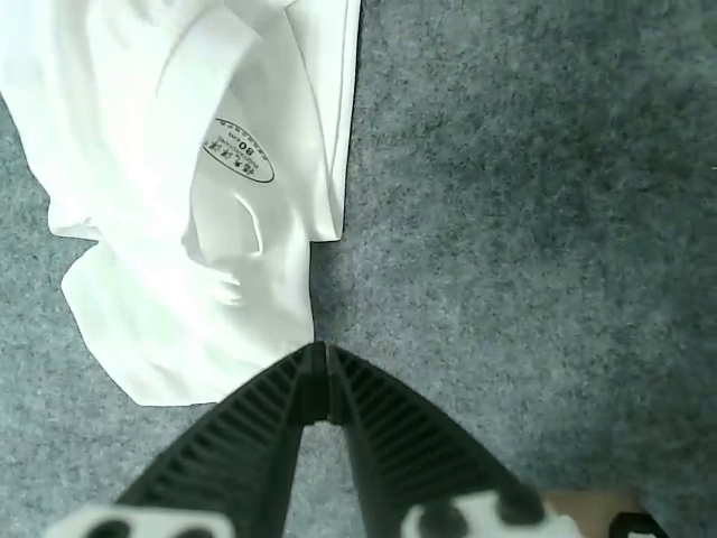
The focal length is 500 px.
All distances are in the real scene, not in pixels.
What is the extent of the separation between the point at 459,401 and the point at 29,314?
207 mm

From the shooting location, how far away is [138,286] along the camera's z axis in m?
0.183

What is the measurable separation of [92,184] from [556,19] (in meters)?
0.175

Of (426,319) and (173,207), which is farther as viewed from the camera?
(426,319)

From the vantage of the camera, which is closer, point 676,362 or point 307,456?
point 676,362

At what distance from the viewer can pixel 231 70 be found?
0.154m

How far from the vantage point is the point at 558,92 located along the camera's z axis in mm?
195

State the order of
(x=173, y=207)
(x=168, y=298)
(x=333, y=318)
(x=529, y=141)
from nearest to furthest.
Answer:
(x=173, y=207)
(x=168, y=298)
(x=529, y=141)
(x=333, y=318)

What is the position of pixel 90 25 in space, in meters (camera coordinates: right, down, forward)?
(-0.079, -0.073, 0.151)

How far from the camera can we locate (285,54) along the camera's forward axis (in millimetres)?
204

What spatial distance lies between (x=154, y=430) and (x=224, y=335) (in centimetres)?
10.1

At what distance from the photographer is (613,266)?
0.199 m

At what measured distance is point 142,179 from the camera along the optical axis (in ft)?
0.506

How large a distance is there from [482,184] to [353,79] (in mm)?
67

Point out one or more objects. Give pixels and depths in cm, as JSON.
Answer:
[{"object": "white shirt", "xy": [169, 224], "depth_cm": 15.3}]

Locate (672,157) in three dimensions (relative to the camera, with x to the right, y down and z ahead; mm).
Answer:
(119, -42, 191)

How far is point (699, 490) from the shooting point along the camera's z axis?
0.671 ft

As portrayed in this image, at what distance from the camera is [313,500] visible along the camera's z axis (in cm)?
23.3
